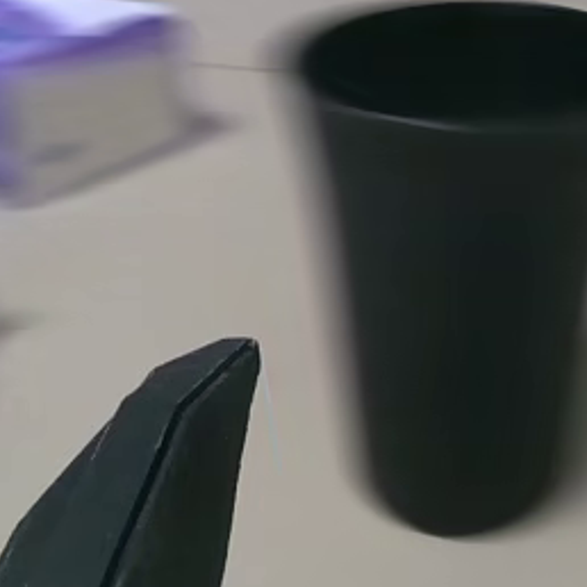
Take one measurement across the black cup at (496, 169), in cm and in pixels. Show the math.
Actual size: about 12.1 cm
Opposite edges: (466, 1), (553, 475)
Size in the image = sqrt((553 - 466)^2 + (475 - 1)^2) = 482 px
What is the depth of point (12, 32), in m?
0.367
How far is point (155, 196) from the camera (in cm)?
38.2
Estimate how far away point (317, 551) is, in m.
0.218
